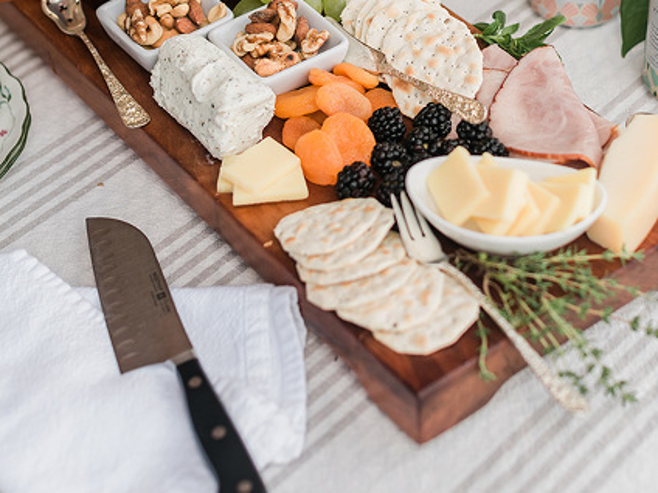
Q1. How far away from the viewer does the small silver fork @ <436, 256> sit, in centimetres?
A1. 87 cm

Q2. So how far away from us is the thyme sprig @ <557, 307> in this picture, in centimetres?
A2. 84 cm

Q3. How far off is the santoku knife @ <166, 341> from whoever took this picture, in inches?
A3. 34 in

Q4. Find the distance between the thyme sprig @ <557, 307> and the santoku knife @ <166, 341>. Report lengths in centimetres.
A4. 20 cm

